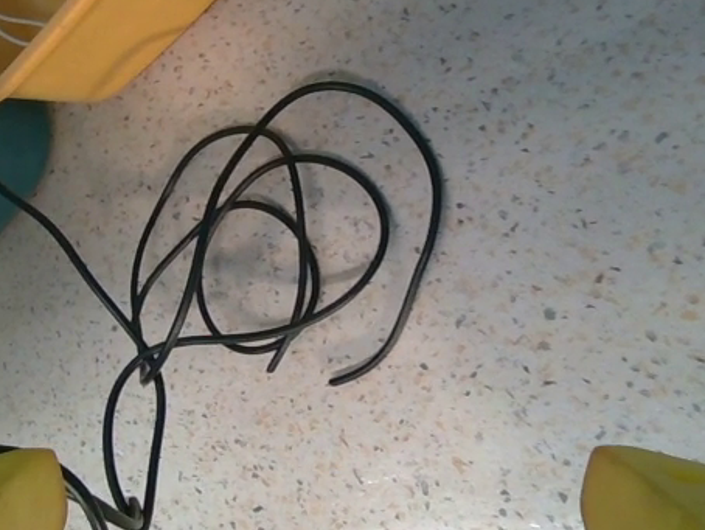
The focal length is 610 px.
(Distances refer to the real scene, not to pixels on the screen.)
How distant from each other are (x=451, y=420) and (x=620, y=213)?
0.086 meters

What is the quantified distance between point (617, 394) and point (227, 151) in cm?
16.7

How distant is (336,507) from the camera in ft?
0.774

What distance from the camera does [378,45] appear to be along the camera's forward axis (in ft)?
0.689

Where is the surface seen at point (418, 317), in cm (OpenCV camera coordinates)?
(2.2, 1.8, 21.2)

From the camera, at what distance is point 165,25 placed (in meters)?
0.229

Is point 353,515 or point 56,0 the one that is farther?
point 56,0

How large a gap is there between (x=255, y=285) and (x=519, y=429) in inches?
4.44

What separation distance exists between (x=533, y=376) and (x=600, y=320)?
2.7 centimetres

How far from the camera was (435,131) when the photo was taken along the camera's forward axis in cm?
20.3

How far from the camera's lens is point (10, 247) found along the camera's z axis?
1.080ft

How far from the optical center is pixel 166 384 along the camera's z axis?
0.277m

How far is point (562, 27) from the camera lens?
181 millimetres

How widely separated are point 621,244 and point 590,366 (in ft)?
0.122

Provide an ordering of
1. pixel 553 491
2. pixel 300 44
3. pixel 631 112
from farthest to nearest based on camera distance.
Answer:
pixel 300 44 > pixel 553 491 > pixel 631 112

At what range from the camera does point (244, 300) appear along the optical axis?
24.9 centimetres

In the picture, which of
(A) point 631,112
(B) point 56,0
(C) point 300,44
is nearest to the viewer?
(A) point 631,112

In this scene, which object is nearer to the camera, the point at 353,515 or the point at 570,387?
the point at 570,387

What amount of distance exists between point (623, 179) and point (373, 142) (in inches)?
3.20

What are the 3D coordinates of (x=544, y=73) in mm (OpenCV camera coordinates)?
(57, -57, 185)

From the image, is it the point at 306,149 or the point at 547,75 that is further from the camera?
the point at 306,149

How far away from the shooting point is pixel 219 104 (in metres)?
0.246

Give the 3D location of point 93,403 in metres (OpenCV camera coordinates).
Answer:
(-0.132, 0.071, 0.303)
